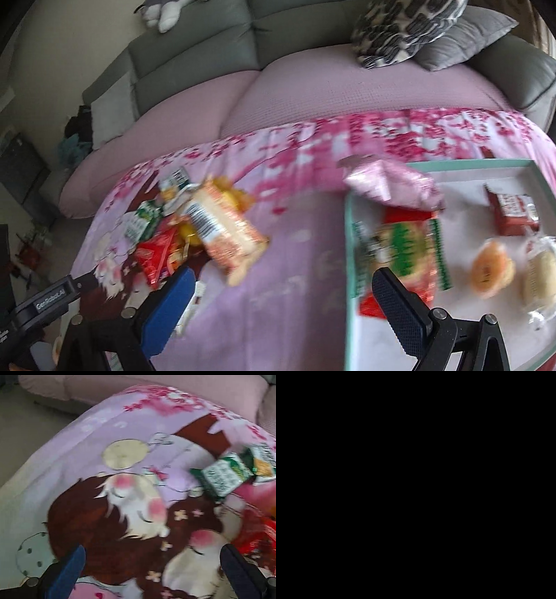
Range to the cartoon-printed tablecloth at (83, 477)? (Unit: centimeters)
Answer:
23.1
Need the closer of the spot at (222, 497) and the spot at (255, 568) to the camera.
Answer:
spot at (255, 568)
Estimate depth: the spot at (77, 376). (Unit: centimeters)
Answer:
61.9
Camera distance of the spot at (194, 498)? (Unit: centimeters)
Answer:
21.0
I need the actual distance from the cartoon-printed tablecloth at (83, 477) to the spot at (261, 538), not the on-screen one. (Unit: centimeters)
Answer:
22.5
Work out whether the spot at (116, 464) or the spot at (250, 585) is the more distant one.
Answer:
spot at (116, 464)
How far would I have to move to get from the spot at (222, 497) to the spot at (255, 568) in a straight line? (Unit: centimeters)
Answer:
13.3
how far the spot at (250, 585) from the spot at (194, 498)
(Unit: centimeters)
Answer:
15.1
